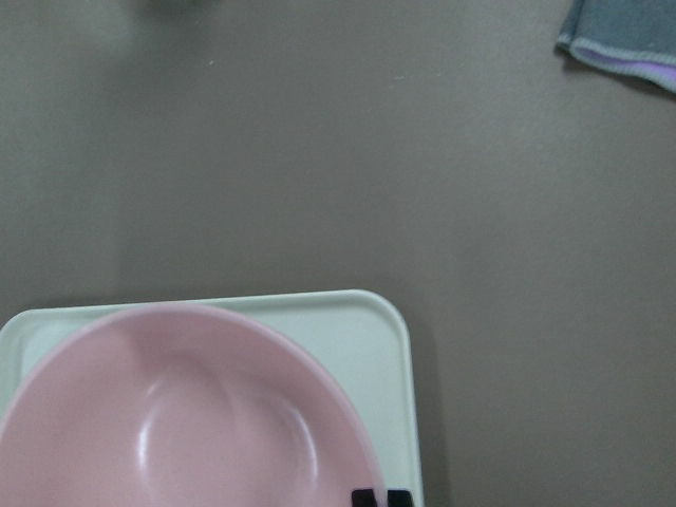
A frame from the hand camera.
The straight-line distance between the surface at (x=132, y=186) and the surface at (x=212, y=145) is 0.07 m.
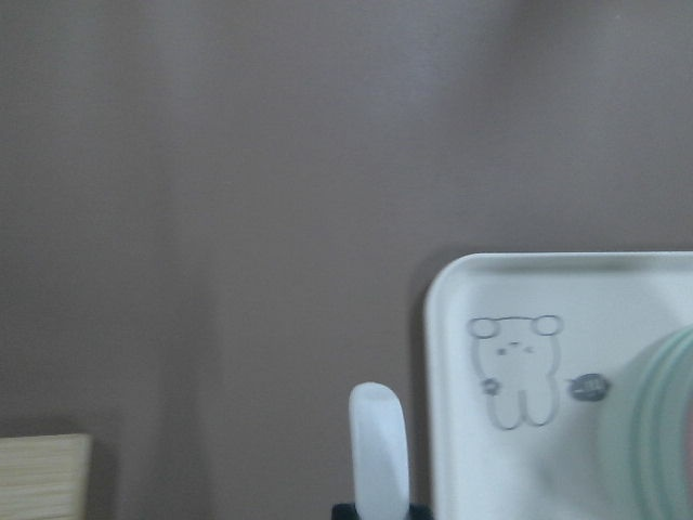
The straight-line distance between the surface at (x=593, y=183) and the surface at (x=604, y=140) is 0.04 m.
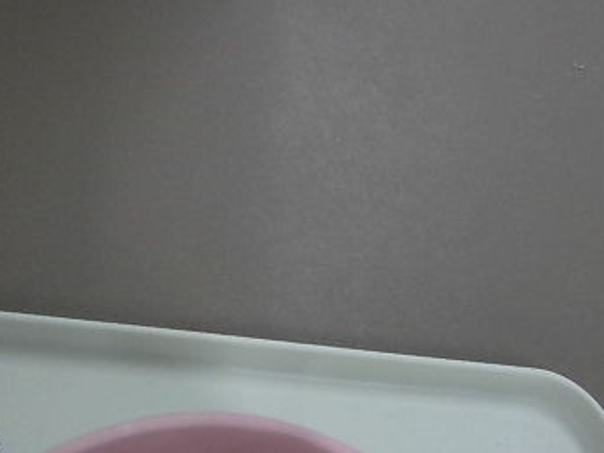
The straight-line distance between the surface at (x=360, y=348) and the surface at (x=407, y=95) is 0.11 m.
